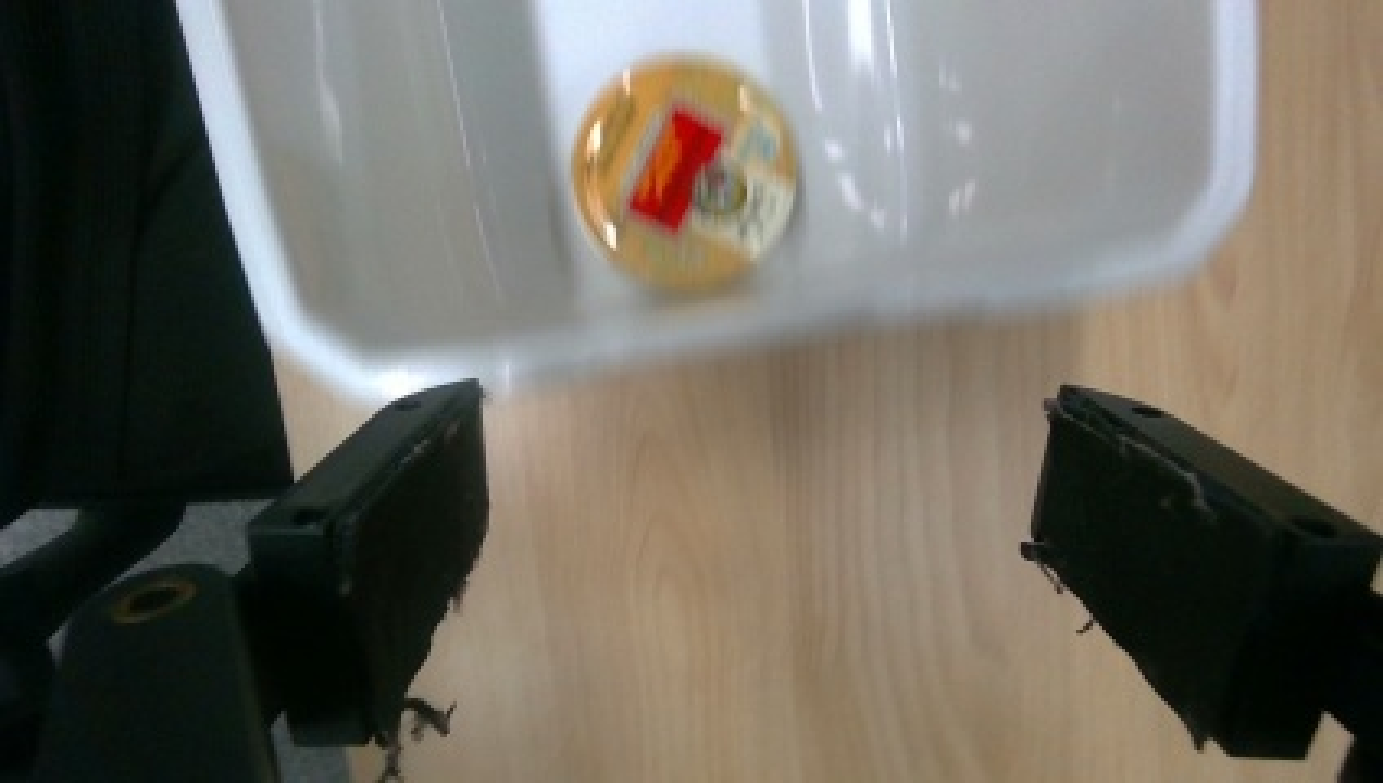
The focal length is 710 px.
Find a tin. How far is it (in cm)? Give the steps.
Pixel: (686, 174)
Edges: (683, 60), (683, 288)
Apparent size = 288 − 60 = 228 px
Real size ≈ 7.1 cm
Depth = focal length × real size / apparent size = 710 × 7.1 / 228 = 22.1 cm
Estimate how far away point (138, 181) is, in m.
0.257
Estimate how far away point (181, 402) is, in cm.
28.4
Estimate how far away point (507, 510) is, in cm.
25.7
